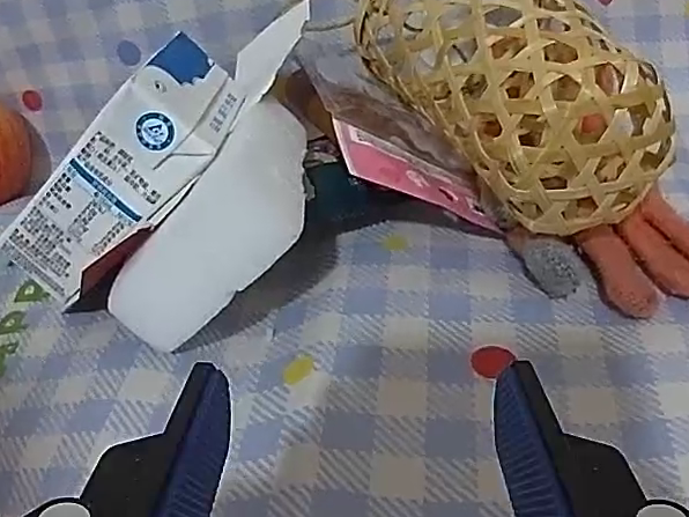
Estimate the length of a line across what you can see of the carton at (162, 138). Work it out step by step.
Actual size ~ 4.2 cm
Opposite edges: (111, 97), (202, 171)
Size in the image = sqrt((202 - 111)**2 + (171 - 97)**2) = 117 px
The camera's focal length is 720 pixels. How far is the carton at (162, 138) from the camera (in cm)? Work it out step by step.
Depth = focal length * actual size / size in the image = 720 * 4.2 / 117 = 25.8 cm
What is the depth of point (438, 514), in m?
0.184
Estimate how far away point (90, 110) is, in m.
0.413
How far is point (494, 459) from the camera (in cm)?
19.8
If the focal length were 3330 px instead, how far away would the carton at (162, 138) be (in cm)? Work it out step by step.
Depth = focal length * actual size / size in the image = 3330 * 4.2 / 117 = 119.5 cm
